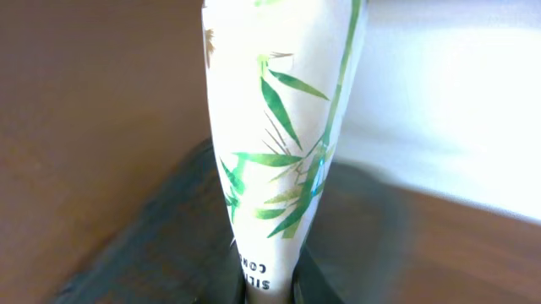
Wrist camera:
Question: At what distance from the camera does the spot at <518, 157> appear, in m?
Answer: 0.446 meters

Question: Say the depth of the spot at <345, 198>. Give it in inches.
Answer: 24.8 inches

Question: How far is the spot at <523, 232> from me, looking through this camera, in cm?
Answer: 50.0 centimeters

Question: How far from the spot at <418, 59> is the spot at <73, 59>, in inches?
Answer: 20.5 inches

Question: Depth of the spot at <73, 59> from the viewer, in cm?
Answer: 39.9 centimeters

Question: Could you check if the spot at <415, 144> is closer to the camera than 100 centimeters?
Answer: yes

